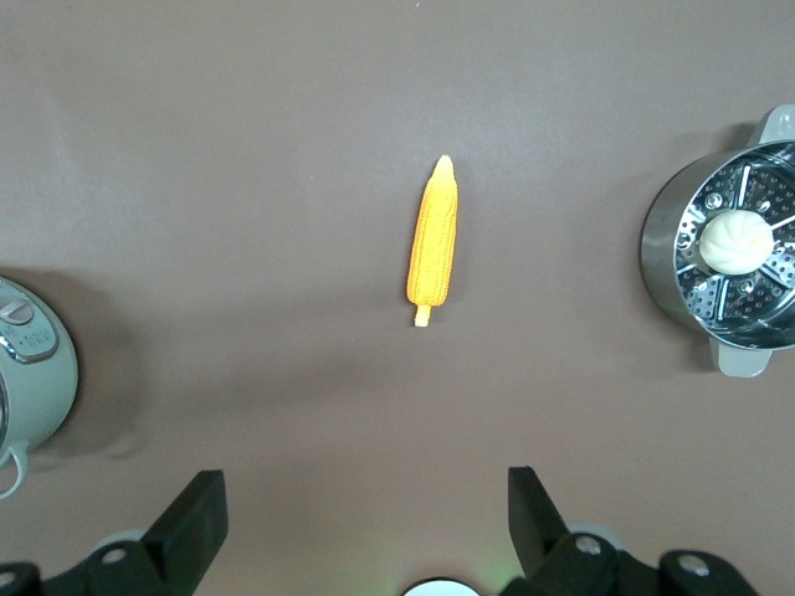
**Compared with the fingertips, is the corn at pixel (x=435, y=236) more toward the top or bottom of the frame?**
top

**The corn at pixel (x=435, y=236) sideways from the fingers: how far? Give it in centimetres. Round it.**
right: 6 centimetres

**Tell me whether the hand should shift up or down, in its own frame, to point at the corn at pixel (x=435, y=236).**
up

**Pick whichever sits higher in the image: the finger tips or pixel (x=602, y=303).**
pixel (x=602, y=303)

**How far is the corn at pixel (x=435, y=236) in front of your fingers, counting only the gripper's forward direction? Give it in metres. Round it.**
roughly 0.42 metres

